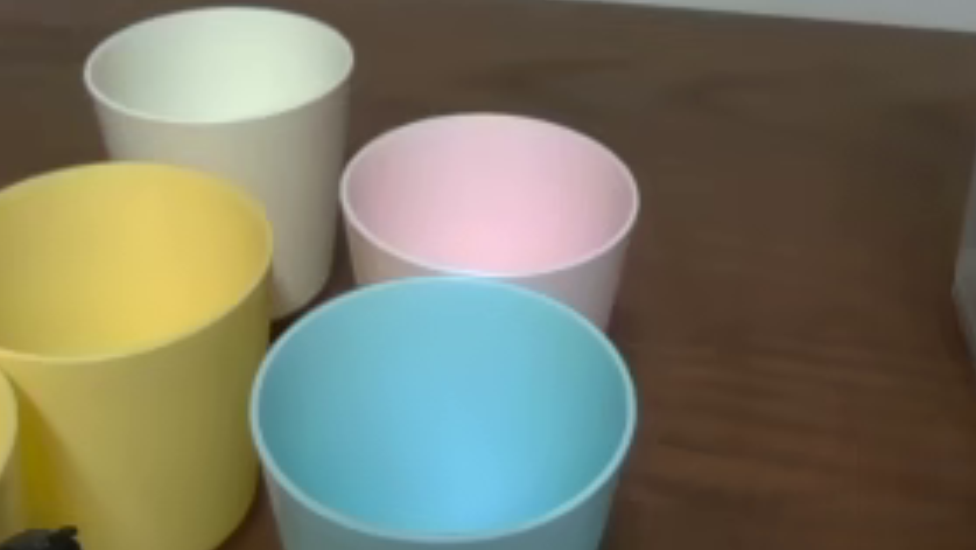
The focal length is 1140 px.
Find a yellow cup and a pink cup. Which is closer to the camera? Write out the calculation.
Yellow cup: pixel (92, 278), depth ≈ 29.6 cm
Pink cup: pixel (481, 194), depth ≈ 33.4 cm
Comparison: 29.6 < 33.4
Closer to the camera: yellow cup
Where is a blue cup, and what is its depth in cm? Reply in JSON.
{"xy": [442, 394], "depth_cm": 27.3}
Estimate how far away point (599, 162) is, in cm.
31.3
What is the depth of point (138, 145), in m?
0.315
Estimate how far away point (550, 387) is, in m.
0.259
